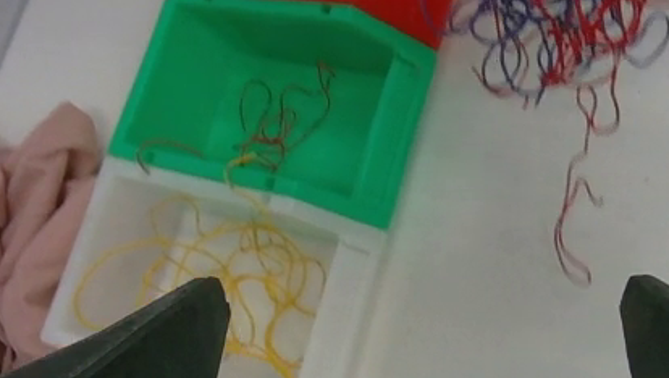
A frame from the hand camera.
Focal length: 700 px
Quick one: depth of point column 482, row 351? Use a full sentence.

The distance between the lens and point column 482, row 351 is 41.0 cm.

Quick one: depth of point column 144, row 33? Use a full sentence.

The distance between the lens and point column 144, row 33 is 59.6 cm.

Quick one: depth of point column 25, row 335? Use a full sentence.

The distance between the lens and point column 25, row 335 is 47.7 cm.

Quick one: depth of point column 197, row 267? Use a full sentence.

The distance between the lens and point column 197, row 267 is 49.8 cm.

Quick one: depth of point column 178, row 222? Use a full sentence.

The distance between the lens and point column 178, row 222 is 50.6 cm.

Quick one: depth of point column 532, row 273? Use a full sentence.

The distance between the lens and point column 532, row 273 is 41.0 cm.

